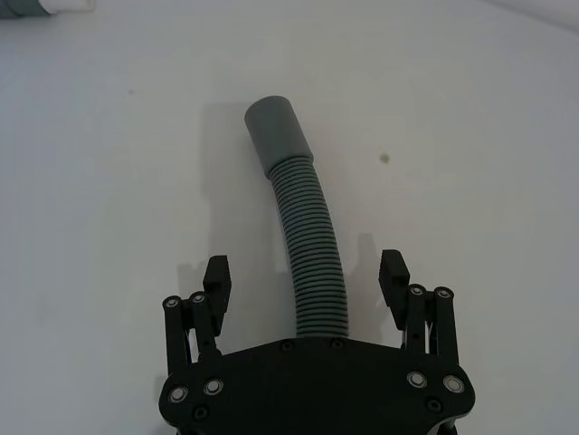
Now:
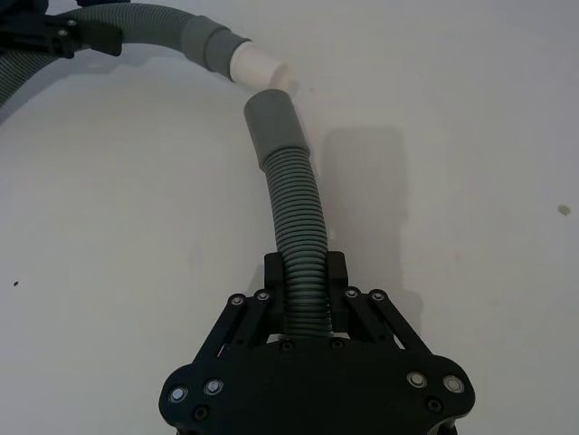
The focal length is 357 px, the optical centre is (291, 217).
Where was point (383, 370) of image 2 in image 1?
on the gripper
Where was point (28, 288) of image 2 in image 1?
out of view
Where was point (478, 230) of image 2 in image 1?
hidden
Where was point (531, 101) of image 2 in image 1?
[338, 71]
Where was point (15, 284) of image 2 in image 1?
out of view
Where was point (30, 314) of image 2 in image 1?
out of view
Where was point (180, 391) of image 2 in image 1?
on the gripper
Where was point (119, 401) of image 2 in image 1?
out of view
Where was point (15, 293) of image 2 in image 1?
out of view
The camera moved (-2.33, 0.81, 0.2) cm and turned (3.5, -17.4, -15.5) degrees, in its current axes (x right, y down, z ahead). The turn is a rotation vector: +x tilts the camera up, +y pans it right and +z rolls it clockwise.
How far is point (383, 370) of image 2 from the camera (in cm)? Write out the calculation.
Same point in image 1: it moves with the camera, so can't triangulate
Depth by eye ≈ 10.0 cm
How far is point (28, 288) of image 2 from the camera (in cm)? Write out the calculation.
Same point in image 1: out of view, so can't triangulate
Depth by eye ≈ 18.5 cm
